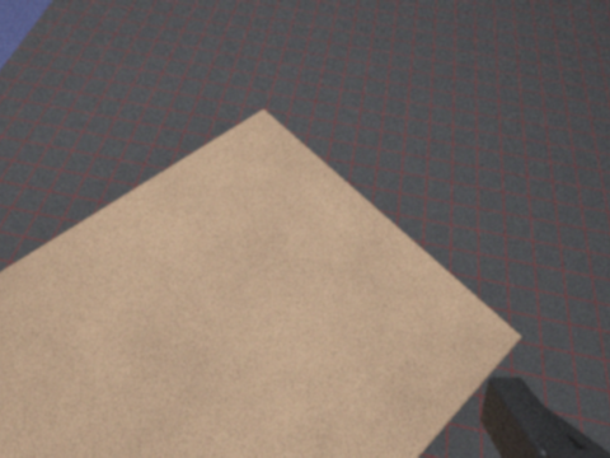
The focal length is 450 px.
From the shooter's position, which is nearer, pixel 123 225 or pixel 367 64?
pixel 123 225

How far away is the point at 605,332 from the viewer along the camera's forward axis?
270mm

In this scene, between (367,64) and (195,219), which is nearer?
(195,219)

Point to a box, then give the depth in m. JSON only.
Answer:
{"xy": [216, 323], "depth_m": 0.208}

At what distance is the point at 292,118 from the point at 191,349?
0.192 meters

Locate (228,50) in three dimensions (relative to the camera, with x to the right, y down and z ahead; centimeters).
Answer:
(-6.3, -14.5, 36.1)

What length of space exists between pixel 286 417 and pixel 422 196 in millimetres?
177

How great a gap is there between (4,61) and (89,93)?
1.337 metres

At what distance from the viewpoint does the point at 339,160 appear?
0.315 metres

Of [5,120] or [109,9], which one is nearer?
[5,120]

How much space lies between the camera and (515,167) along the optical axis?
326 mm

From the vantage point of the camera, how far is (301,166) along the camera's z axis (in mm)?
258

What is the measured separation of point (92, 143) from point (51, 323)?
14.9cm

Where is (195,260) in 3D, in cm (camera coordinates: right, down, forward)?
(-5.5, 1.6, 22.3)

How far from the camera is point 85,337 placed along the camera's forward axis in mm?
199

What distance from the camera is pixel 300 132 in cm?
32.5

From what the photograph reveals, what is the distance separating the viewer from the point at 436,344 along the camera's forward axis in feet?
0.702

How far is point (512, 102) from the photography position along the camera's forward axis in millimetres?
358
